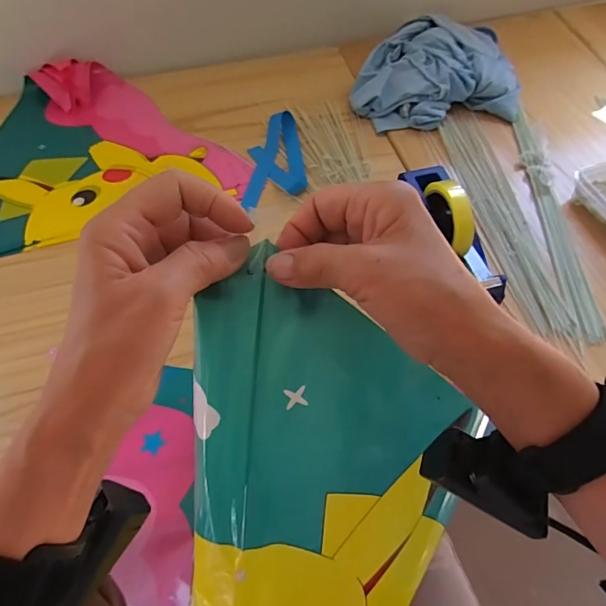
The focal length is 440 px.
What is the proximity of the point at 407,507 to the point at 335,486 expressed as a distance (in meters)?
0.060

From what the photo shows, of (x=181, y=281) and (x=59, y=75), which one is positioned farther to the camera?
(x=59, y=75)

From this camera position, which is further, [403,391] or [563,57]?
[563,57]

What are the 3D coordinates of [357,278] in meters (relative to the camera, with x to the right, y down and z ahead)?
(0.026, -0.012, 0.207)

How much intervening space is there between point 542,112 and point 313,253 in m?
0.780

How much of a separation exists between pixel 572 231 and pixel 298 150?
43.7cm

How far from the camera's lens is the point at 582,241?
639mm

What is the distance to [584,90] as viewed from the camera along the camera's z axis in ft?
2.668

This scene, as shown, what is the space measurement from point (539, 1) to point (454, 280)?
1.074m

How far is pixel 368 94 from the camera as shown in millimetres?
751

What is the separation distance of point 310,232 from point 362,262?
0.172ft

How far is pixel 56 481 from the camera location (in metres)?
0.195

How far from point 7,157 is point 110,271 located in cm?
67.8

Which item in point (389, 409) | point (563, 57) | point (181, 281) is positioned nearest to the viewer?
point (181, 281)

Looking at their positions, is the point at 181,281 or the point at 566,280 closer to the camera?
the point at 181,281

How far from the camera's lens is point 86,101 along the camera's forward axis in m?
0.765

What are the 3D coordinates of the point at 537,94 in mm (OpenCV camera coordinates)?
(439, -391, 821)

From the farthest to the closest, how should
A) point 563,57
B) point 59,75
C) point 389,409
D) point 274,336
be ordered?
point 563,57
point 59,75
point 389,409
point 274,336

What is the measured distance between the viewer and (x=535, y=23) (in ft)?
2.993

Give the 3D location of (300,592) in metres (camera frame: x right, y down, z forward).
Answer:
(-0.002, 0.191, 0.289)

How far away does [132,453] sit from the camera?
484mm

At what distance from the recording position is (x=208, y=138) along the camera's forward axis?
0.744 m

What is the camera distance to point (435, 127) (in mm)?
744
